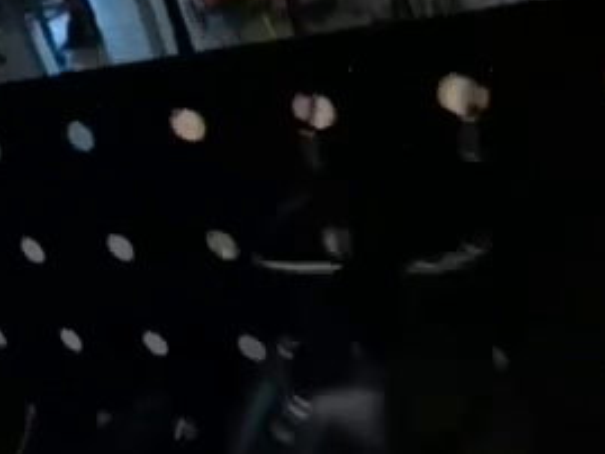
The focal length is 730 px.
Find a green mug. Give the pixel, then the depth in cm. I can't answer that: there isn't a green mug in the photo.
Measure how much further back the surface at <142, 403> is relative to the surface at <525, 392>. 5.3 cm.
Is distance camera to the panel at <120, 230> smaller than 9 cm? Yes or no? No.
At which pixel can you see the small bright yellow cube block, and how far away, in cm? I'd need a view that shows the small bright yellow cube block, and this one doesn't.
